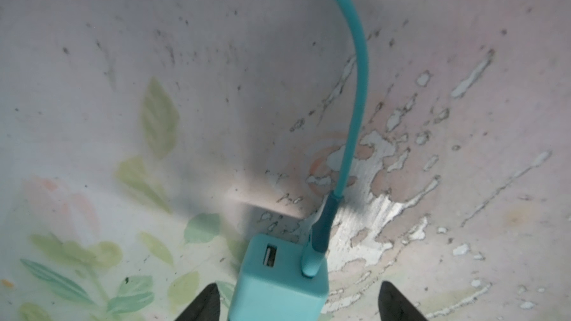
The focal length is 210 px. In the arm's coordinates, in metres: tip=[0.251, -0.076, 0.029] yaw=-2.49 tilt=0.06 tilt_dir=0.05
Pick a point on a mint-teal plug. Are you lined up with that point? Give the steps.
Mint-teal plug: pixel (278, 290)
Where the gripper would land: (298, 285)
Error right in the image ~ -0.009 m
Error up in the image ~ 0.006 m (measured parallel to the ground, though from here the point appears below the landing spot)
Image right, in the arm's axes = (cos(yaw), sin(yaw)) = (cos(-2.49), sin(-2.49)) = (-0.795, -0.606)
Image up, in the arm's axes = (-sin(yaw), cos(yaw)) = (0.606, -0.795)
Move = error right * image right + error up * image up = -0.009 * (-0.795, -0.606) + 0.006 * (0.606, -0.795) = (0.011, 0.001) m
Target = tip + move = (0.251, -0.076) + (0.011, 0.001) = (0.262, -0.075) m
Length of the move = sqrt(0.011**2 + 0.001**2) = 0.011 m
Lined up (within 0.02 m)? 0.011 < 0.02, so yes
